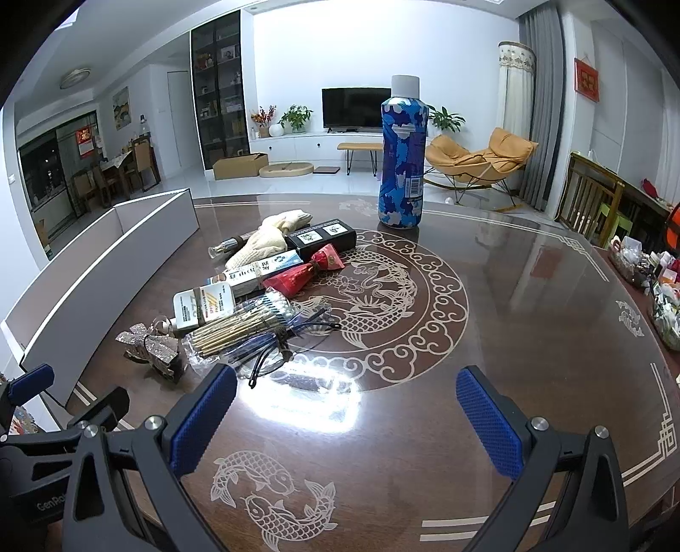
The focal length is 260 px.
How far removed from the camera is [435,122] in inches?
91.83

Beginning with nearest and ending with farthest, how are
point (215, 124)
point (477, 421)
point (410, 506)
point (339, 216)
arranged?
point (477, 421)
point (410, 506)
point (339, 216)
point (215, 124)

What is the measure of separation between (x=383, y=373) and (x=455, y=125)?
3037 millimetres

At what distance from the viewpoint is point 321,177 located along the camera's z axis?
2515 millimetres

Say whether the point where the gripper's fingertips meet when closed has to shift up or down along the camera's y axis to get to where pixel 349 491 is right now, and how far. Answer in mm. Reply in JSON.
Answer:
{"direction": "down", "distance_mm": 132}

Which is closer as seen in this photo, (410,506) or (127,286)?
(410,506)

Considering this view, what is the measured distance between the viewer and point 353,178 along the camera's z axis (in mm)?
2460

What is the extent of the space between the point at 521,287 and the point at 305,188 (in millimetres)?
2256

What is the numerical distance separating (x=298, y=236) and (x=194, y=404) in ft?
1.16

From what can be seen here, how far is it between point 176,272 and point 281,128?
298.9 cm

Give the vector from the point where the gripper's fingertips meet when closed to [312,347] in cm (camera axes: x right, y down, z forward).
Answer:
(-3.9, 2.8, 16.3)

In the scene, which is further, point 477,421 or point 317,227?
point 317,227

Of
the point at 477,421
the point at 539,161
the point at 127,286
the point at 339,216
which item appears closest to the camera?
the point at 477,421

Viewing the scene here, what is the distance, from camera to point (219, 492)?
0.530 feet

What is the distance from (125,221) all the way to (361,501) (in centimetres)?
80.6

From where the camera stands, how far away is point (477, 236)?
1.664 ft

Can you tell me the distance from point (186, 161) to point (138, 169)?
96.3 cm

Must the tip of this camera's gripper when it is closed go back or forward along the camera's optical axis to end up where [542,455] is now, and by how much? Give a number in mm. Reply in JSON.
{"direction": "back", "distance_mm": 79}

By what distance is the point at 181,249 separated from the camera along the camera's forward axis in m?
0.47

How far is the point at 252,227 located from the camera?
1.760 ft

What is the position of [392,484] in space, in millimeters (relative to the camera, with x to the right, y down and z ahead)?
(41, 166, 177)

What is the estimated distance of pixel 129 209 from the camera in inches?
19.54

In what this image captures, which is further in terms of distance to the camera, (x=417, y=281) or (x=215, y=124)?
(x=215, y=124)

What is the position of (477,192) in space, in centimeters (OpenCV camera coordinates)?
(126.8, -93.9, 216.6)

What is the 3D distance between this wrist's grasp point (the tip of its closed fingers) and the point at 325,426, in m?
0.13

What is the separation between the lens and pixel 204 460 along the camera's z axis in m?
0.18

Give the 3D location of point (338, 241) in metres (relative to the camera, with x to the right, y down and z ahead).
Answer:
(-0.011, -0.079, 0.419)
